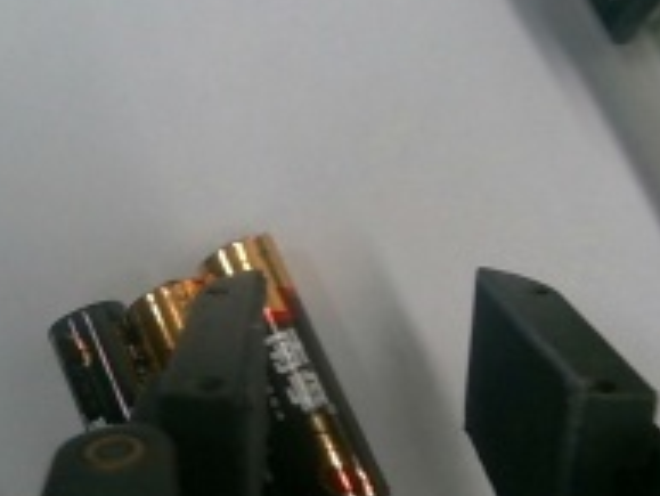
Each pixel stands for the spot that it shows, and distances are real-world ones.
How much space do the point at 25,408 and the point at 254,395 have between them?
0.074 metres

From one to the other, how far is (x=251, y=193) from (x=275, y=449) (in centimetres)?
4.9

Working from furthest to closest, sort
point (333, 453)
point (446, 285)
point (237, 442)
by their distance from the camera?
point (446, 285) > point (333, 453) > point (237, 442)

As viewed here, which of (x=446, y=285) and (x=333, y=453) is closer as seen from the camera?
(x=333, y=453)

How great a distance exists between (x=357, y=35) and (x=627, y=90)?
5.2 cm

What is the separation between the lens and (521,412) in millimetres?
83

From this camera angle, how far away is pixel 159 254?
0.456 feet

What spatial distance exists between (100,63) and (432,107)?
0.066 m

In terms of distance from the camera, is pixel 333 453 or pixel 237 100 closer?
pixel 333 453

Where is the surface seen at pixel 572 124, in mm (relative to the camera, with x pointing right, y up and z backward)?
(46, 23, -143)

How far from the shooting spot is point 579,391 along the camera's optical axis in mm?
72

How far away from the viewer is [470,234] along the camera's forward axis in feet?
0.456

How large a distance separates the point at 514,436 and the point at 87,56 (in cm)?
11.1

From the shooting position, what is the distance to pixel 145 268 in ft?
0.454

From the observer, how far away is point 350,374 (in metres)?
0.133

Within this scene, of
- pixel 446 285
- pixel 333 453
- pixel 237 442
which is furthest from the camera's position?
pixel 446 285

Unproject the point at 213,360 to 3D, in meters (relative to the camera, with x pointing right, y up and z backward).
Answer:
(-0.012, -0.012, -0.078)

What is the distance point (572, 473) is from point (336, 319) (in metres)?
0.067

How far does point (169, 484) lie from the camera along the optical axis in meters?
0.063

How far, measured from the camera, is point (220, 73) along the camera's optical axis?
5.79 inches

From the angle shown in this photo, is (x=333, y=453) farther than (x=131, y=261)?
No

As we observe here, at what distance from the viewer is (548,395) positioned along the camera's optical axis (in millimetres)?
77

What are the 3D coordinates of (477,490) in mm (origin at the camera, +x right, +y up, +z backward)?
(26, -43, -128)
